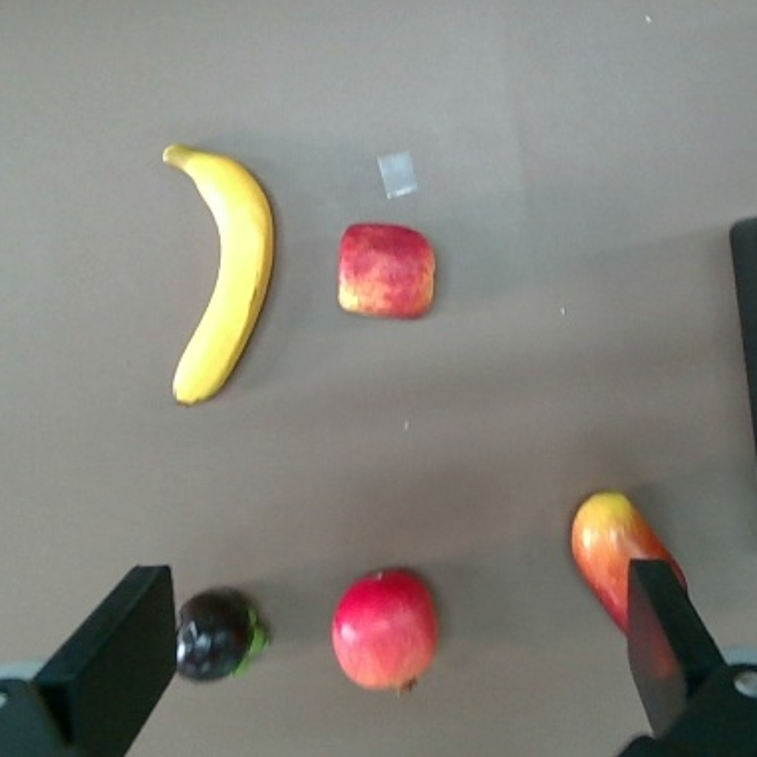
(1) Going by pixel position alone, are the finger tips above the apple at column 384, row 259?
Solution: no
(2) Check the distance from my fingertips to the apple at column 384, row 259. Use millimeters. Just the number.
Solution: 369
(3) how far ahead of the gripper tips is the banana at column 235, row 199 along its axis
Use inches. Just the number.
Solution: 15.5
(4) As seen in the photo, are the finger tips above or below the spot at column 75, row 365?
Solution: below
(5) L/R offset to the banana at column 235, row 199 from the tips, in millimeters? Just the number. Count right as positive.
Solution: -147
